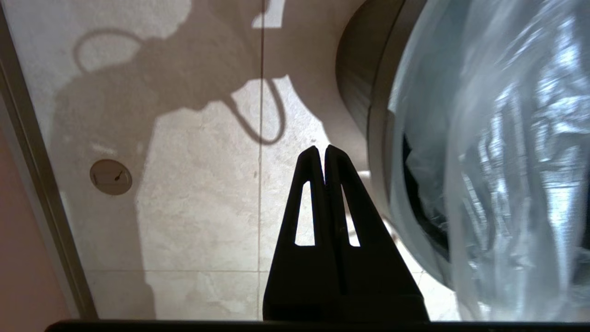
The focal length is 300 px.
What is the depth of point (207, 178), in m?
0.470
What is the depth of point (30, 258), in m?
0.413
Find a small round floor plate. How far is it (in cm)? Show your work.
Location: (109, 173)
Endpoints: (90, 172), (131, 182)
Span in pixels = √((131 - 90)² + (182 - 172)²) = 42 px
Real span ≈ 6.0 cm
Depth = focal length · real span / span in pixels = 300 · 6.0 / 42 = 42.9 cm
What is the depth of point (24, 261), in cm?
40.3
